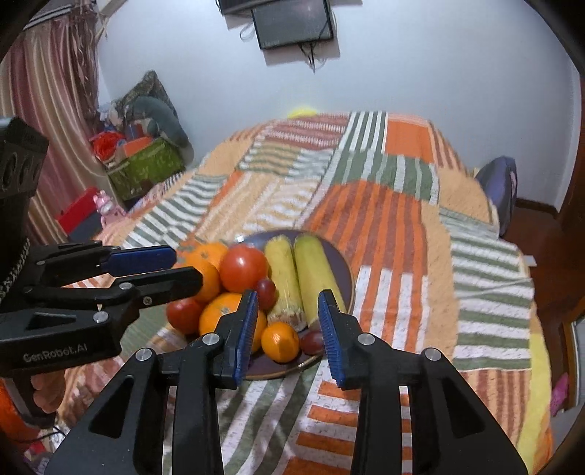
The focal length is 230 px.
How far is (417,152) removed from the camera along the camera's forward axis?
398mm

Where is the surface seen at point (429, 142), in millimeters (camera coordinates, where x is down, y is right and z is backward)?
(-236, 341, -417)

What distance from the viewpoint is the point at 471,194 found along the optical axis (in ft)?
1.039

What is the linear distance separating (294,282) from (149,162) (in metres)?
1.509

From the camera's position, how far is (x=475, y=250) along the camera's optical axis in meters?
0.217

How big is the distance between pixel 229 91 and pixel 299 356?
145.8 cm

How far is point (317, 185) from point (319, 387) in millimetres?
323

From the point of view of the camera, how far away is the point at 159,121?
48.16 inches

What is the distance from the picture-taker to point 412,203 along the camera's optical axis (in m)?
0.326

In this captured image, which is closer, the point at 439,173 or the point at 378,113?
the point at 439,173

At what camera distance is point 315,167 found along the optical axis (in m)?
0.425

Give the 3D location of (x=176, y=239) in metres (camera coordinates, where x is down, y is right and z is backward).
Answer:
(-0.005, -0.195, -0.370)

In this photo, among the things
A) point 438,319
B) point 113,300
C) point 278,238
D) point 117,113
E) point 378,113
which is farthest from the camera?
point 117,113

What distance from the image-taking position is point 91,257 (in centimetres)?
11.3

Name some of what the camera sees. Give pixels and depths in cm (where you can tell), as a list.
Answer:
- dark cushion [499, 186]
- dark plate [343, 266]: 23.0 cm
- red tomato [242, 268]: 19.9 cm

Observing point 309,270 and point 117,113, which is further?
point 117,113

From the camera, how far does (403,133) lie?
17.59 inches

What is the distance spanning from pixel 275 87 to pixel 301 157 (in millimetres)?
936
